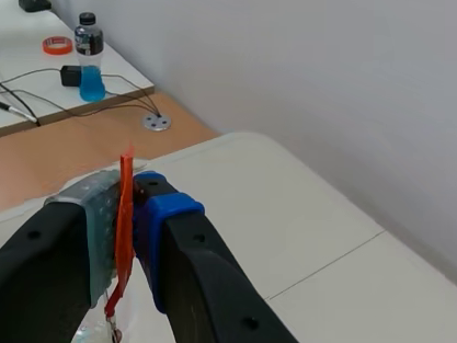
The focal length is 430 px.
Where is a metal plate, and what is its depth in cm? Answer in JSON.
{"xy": [153, 123], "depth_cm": 109.8}
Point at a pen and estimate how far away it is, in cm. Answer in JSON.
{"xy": [0, 104], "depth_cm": 109.1}
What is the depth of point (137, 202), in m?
0.120
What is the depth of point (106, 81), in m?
1.211
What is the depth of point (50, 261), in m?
0.087
